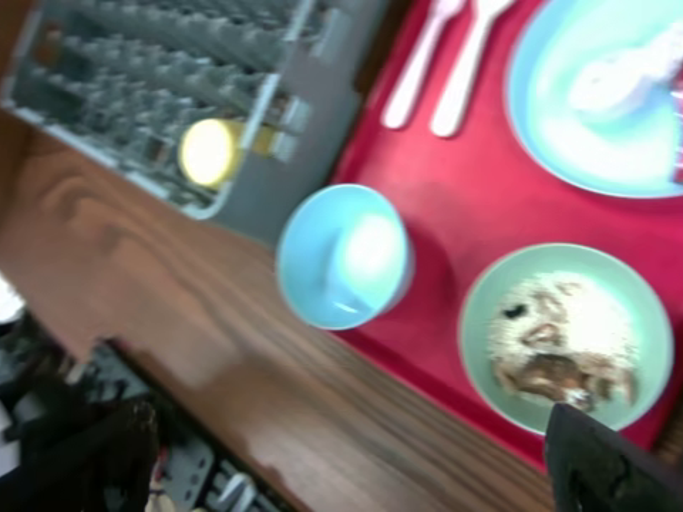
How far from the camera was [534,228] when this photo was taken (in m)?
0.34

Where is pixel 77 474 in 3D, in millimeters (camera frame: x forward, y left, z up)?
(69, 39, -33)

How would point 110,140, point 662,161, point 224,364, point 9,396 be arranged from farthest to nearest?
1. point 110,140
2. point 224,364
3. point 9,396
4. point 662,161

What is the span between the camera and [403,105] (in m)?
0.41

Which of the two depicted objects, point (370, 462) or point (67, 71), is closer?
point (370, 462)

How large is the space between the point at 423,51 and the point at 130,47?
0.40 metres

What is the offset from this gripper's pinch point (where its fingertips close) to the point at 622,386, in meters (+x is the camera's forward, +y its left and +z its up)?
(0.187, -0.174, -0.047)

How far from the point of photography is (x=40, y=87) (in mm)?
634

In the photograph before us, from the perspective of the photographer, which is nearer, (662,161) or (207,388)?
(662,161)

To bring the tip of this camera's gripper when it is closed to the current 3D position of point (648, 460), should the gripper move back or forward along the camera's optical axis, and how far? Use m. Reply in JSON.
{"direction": "back", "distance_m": 0.027}

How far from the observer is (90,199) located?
659 millimetres

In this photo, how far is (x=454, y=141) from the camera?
1.269 feet

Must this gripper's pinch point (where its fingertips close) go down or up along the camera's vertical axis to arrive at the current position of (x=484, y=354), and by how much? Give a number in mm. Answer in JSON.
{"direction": "down", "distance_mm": 34}

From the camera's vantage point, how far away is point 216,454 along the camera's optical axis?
0.44 meters

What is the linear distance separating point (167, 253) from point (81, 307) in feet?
0.57

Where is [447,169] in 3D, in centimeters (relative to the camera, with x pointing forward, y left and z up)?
(38.6, -8.9, 7.2)

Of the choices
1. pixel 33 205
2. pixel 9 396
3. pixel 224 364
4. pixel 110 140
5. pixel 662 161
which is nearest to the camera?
pixel 662 161

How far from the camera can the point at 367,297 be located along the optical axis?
0.40 metres

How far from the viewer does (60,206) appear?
0.70 meters

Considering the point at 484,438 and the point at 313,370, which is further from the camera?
the point at 313,370

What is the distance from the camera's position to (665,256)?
29.7 cm

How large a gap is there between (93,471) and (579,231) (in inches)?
13.10

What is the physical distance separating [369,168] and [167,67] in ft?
0.98

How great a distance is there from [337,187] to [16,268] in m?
0.63

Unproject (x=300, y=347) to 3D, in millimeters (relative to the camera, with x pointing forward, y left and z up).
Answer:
(432, 37, -86)

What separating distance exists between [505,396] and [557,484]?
0.749ft

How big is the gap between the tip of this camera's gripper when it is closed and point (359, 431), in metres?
0.32
